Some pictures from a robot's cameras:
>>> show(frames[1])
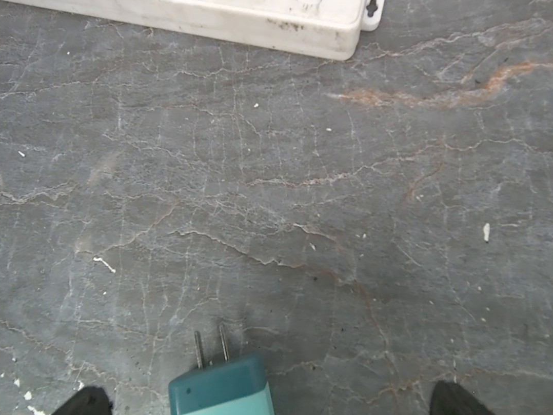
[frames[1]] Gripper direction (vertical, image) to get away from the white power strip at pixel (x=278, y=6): down.
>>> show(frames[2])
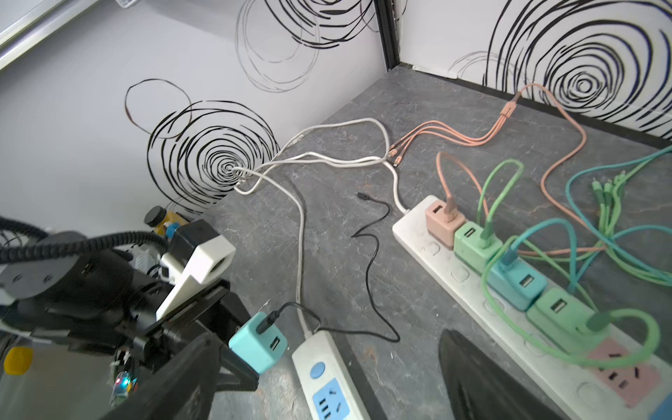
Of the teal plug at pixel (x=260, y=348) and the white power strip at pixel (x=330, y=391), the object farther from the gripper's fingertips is the white power strip.
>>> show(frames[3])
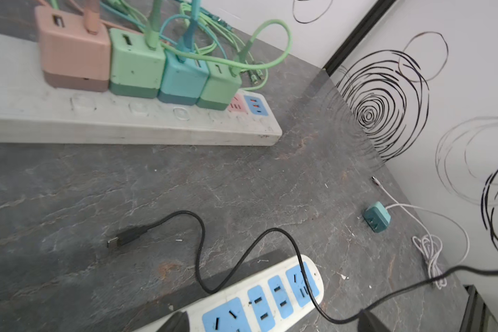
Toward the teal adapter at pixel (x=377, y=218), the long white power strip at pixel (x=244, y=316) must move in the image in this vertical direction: up.
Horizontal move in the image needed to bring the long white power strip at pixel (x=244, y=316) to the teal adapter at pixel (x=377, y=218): right.
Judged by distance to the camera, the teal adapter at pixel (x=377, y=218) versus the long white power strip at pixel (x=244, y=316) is farther.
